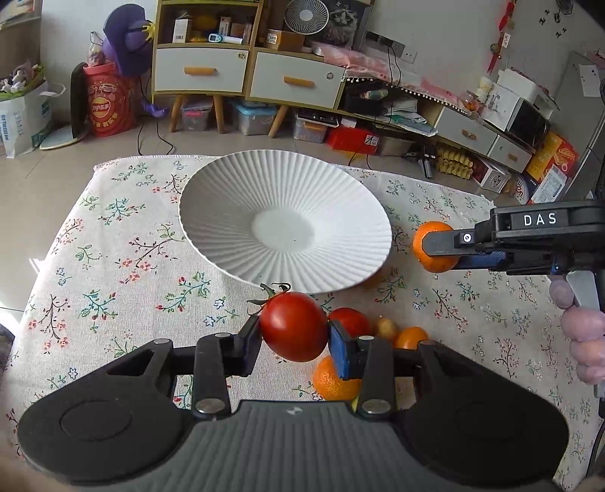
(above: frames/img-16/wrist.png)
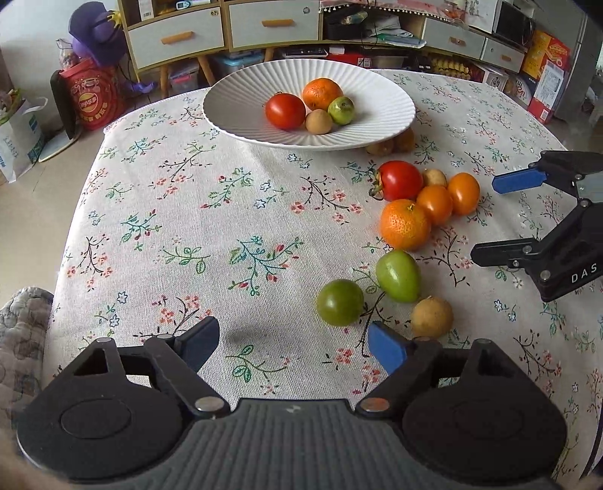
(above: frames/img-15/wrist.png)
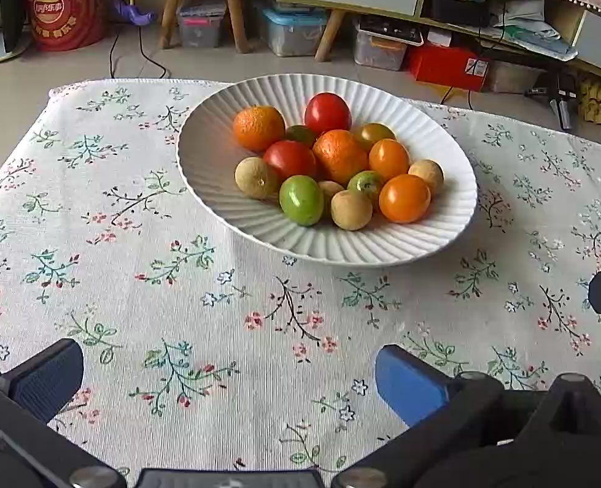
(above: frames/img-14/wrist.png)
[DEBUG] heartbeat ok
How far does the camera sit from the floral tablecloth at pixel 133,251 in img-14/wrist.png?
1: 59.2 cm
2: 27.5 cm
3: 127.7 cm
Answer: 2
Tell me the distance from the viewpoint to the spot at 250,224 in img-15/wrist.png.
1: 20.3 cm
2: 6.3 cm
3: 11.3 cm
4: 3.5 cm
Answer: 1
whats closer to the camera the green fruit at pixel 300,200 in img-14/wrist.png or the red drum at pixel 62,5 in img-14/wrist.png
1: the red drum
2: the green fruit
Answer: 2
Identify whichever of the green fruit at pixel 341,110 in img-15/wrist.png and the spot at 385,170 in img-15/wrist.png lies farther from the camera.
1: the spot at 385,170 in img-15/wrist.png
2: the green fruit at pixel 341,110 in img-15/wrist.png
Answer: 2
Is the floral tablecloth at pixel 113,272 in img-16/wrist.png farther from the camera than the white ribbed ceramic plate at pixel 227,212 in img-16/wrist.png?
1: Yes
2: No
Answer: 2
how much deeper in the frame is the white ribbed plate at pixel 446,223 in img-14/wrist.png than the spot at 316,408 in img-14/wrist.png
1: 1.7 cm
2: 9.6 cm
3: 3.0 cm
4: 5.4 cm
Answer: 4
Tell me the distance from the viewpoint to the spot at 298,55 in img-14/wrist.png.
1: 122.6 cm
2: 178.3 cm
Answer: 1
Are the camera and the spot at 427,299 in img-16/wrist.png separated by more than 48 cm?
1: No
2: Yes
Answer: 1
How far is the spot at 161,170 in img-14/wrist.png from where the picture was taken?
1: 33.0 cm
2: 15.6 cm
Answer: 1
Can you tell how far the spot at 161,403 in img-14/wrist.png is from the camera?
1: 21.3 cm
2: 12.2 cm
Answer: 1
